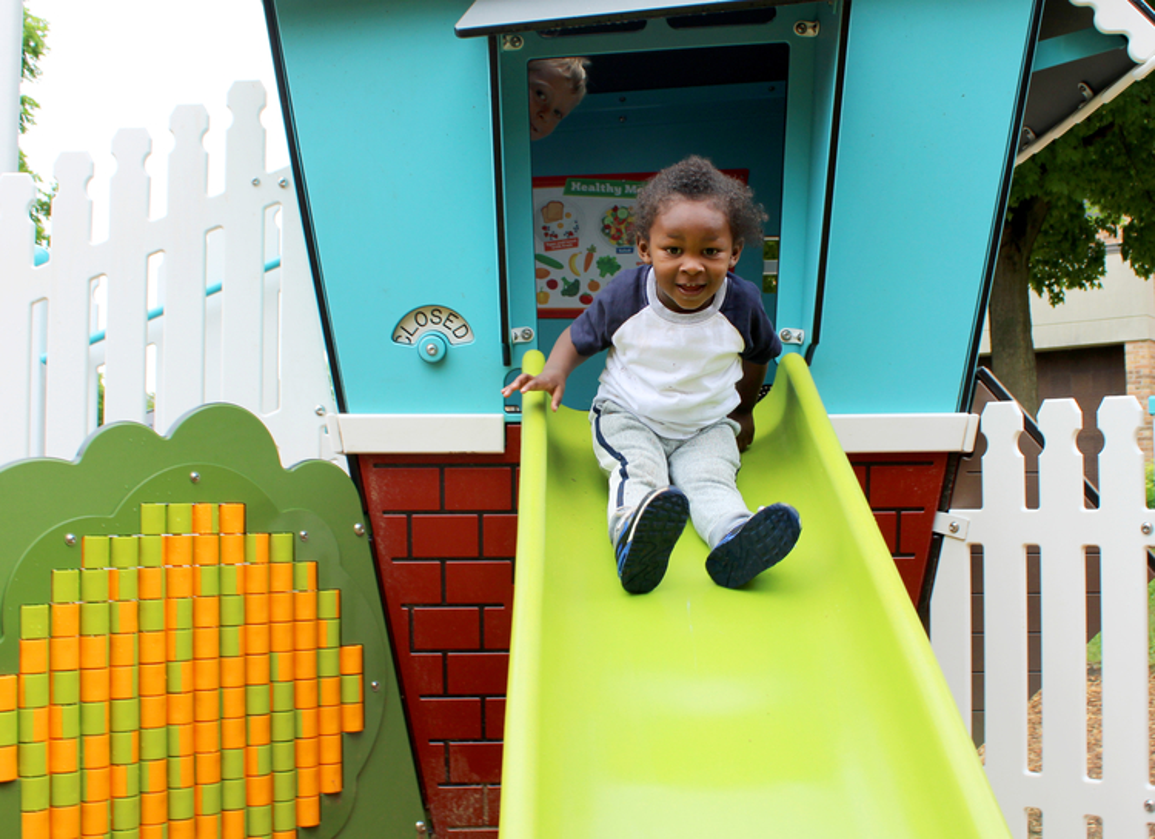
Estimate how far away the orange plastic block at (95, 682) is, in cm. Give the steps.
Opposite edges: (94, 668), (94, 701)
Physical size: about 8.7 cm
Apparent size = 701 - 668 = 33 px
Focal length: about 850 px
Distance from the camera = focal length * physical size / apparent size = 850 * 8.7 / 33 = 224.1 cm
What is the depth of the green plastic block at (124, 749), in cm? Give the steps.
Opposite edges: (124, 731), (124, 764)
Physical size: about 8.6 cm
Apparent size = 764 - 731 = 33 px
Distance from the camera = focal length * physical size / apparent size = 850 * 8.6 / 33 = 221.5 cm
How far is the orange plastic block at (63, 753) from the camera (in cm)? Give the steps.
Opposite edges: (64, 738), (64, 772)
Physical size: about 8.8 cm
Apparent size = 772 - 738 = 34 px
Distance from the camera = focal length * physical size / apparent size = 850 * 8.8 / 34 = 220.0 cm
